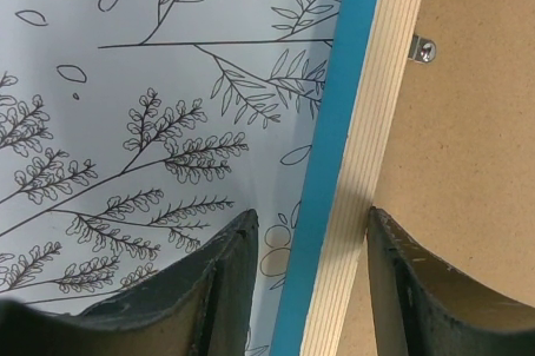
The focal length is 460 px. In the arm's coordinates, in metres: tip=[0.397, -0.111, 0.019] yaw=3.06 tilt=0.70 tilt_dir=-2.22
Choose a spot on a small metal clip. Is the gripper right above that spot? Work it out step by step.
Small metal clip: at (422, 50)
Spot straight below the gripper: (309, 223)
Offset right in the picture ~ 0.040 m
Offset up in the picture ~ 0.053 m
Picture right, in the arm's axes = (cos(yaw), sin(yaw)) = (cos(3.06), sin(3.06)) = (-0.997, 0.082)
Picture up, in the arm's axes = (-sin(yaw), cos(yaw)) = (-0.082, -0.997)
Move = offset right * picture right + offset up * picture up = 0.040 * (-0.997, 0.082) + 0.053 * (-0.082, -0.997) = (-0.044, -0.050) m
Goal = tip + move = (0.397, -0.111) + (-0.044, -0.050) = (0.353, -0.161) m
Length of the move = sqrt((-0.044)**2 + (-0.050)**2) = 0.067 m
Lined up (within 0.02 m)? 0.067 >= 0.02, so no
